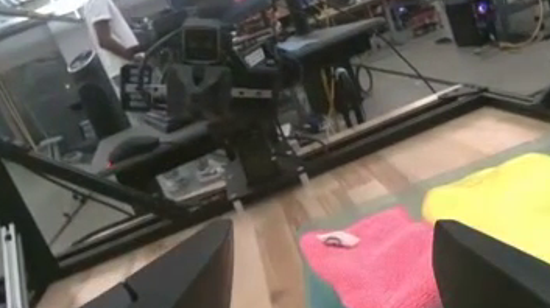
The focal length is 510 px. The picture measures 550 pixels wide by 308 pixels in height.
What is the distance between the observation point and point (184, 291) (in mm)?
71

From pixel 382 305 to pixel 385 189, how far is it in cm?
33.1

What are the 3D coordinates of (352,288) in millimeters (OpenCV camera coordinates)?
(53, 91, 341)

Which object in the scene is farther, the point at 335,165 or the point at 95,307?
the point at 335,165

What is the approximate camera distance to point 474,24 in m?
4.31

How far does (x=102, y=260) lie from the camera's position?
30.16 inches

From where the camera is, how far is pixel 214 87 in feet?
1.89

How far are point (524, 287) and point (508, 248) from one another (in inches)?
0.69

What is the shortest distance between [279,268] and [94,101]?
155.6 centimetres

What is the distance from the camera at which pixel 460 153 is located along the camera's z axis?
648mm

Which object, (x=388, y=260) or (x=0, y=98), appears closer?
(x=388, y=260)

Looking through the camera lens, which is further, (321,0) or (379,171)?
(321,0)

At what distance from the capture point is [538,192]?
34.2cm

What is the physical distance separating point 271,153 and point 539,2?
166.03 inches

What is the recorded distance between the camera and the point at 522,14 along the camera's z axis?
422.0cm

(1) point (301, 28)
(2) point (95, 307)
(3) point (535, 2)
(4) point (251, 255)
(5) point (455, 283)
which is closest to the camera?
(2) point (95, 307)

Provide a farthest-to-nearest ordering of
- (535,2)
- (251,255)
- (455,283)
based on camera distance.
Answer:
(535,2), (251,255), (455,283)

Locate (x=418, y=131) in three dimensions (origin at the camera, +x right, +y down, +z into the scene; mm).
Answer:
(225, -35, 788)

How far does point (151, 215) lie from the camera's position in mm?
796

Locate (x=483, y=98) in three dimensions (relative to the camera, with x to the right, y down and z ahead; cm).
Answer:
(32.7, -8.6, 78.2)

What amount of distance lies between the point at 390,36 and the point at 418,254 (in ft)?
15.12

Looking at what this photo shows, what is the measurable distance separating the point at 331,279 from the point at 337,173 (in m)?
0.40

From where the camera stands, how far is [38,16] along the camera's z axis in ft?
14.74
